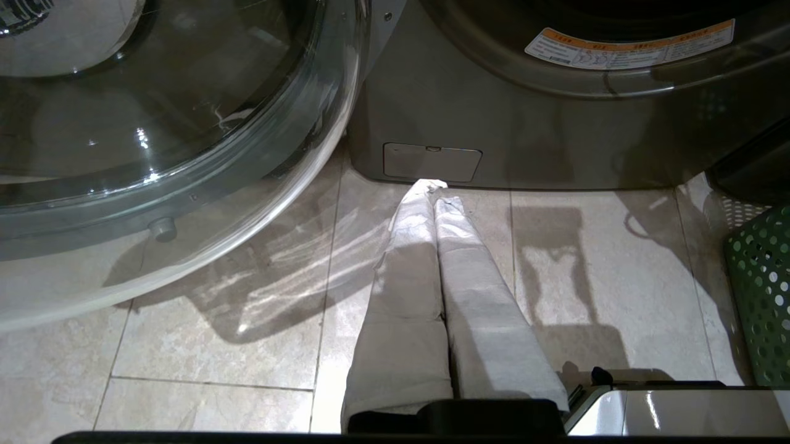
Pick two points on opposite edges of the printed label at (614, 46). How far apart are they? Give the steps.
Real size ≈ 24.6 cm
Endpoints: (524, 51), (730, 41)
Apparent size = sqrt((730 - 524)^2 + (51 - 41)^2) = 206 px
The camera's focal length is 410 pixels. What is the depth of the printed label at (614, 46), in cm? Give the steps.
Distance from the camera = focal length * real size / apparent size = 410 * 24.6 / 206 = 49.0 cm
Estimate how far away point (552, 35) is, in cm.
49.4
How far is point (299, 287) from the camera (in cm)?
72.8
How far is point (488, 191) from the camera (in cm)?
80.8
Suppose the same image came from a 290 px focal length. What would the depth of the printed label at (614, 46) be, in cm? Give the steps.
Distance from the camera = focal length * real size / apparent size = 290 * 24.6 / 206 = 34.6 cm
